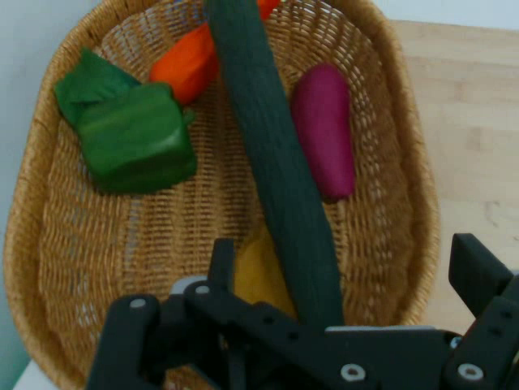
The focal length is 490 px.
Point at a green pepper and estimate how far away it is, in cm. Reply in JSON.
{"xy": [135, 144], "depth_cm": 35.2}
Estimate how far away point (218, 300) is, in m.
0.130
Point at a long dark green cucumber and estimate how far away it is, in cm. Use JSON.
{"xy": [298, 223], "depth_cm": 27.0}
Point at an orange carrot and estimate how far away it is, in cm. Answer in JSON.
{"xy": [188, 67], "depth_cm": 40.2}
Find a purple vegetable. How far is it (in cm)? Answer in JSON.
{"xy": [321, 93], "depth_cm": 37.5}
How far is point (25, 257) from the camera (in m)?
0.307
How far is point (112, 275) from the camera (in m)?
0.352
